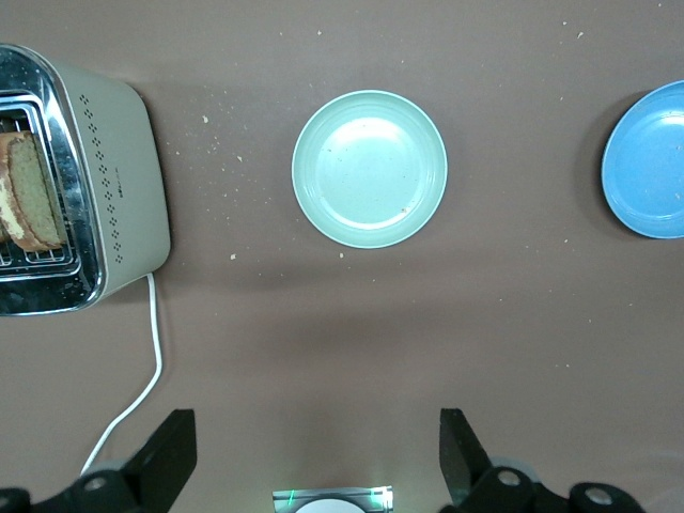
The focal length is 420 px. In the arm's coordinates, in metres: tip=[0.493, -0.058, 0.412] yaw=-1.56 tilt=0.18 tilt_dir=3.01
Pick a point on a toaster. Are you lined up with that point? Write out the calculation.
Toaster: pixel (87, 120)
Going straight down, the gripper lands at: (344, 227)
Offset right in the image ~ -0.241 m
Offset up in the image ~ 0.136 m
Image right, in the arm's axes = (cos(yaw), sin(yaw)) = (cos(-1.56), sin(-1.56)) = (0.011, -1.000)
Image up, in the arm's axes = (-sin(yaw), cos(yaw)) = (1.000, 0.011)
Move = offset right * image right + offset up * image up = -0.241 * (0.011, -1.000) + 0.136 * (1.000, 0.011) = (0.133, 0.242) m
Target = tip + move = (0.493, -0.058) + (0.133, 0.242) = (0.626, 0.184) m
Distance to move = sqrt(0.133**2 + 0.242**2) = 0.276 m
Lined up (within 0.02 m)? 0.276 >= 0.02, so no
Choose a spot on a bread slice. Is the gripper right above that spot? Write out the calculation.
Bread slice: pixel (27, 216)
Going straight down, the gripper lands at: (344, 227)
Offset right in the image ~ -0.265 m
Offset up in the image ~ 0.053 m
Image right, in the arm's axes = (cos(yaw), sin(yaw)) = (cos(-1.56), sin(-1.56)) = (0.011, -1.000)
Image up, in the arm's axes = (-sin(yaw), cos(yaw)) = (1.000, 0.011)
Move = offset right * image right + offset up * image up = -0.265 * (0.011, -1.000) + 0.053 * (1.000, 0.011) = (0.050, 0.266) m
Target = tip + move = (0.493, -0.058) + (0.050, 0.266) = (0.543, 0.208) m
Distance to move = sqrt(0.050**2 + 0.266**2) = 0.271 m
Lined up (within 0.02 m)? 0.271 >= 0.02, so no
